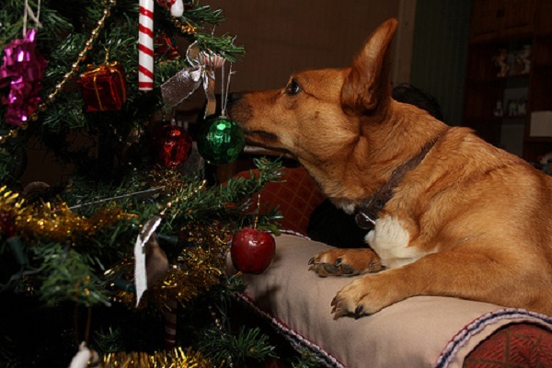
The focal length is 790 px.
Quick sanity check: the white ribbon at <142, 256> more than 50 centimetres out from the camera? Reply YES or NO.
YES

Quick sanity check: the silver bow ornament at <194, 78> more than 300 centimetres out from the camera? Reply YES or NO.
NO

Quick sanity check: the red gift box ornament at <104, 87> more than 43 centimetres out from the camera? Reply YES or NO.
YES

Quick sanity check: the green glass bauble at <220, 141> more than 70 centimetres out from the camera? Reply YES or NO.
YES

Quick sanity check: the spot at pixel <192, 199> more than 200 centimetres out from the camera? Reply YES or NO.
NO

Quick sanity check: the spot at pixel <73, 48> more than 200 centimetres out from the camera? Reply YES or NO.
NO

